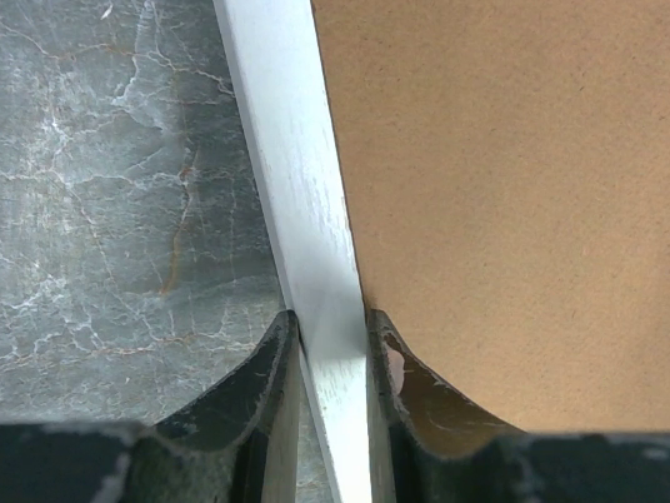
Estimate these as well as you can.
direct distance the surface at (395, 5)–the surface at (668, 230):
11.7 centimeters
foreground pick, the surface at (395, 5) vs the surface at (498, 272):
The surface at (395, 5)
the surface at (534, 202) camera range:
15.6 centimeters
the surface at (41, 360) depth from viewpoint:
15.0 centimeters
